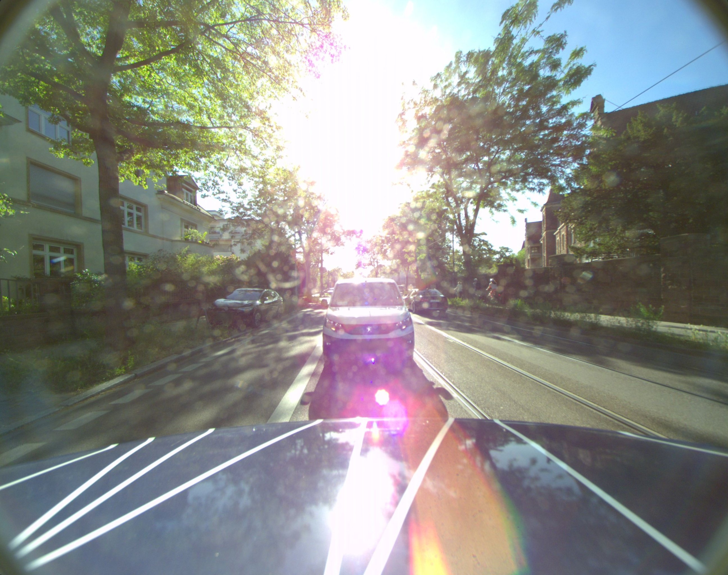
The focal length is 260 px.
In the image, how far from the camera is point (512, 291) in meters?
16.7

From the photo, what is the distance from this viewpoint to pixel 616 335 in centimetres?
733

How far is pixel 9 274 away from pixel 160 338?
973cm

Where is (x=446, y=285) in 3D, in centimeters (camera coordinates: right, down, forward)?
(914, -57, 2877)

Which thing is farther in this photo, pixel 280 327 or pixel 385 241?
pixel 385 241

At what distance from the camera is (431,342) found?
7520 mm

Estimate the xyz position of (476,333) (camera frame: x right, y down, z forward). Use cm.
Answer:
(390, 152, 894)

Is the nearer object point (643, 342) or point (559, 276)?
point (643, 342)

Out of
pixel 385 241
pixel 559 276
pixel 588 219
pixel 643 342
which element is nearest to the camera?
pixel 643 342

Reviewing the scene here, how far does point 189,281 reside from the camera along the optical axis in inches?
554

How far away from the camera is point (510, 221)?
17559 millimetres

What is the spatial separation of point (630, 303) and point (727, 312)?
2478 mm

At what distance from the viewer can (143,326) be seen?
6460mm

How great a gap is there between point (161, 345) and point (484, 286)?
1667 centimetres

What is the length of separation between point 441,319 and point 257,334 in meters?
8.35

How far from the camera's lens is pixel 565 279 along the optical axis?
12.5 meters

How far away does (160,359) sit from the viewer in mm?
5752

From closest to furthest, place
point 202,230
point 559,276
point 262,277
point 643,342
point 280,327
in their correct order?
1. point 643,342
2. point 280,327
3. point 559,276
4. point 202,230
5. point 262,277

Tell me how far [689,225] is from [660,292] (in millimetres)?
7145

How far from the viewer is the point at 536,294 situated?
14589 mm

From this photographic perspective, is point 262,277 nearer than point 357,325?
No

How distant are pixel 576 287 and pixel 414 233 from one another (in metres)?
15.7

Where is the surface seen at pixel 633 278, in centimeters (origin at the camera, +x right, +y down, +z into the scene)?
(992, -44, 946)
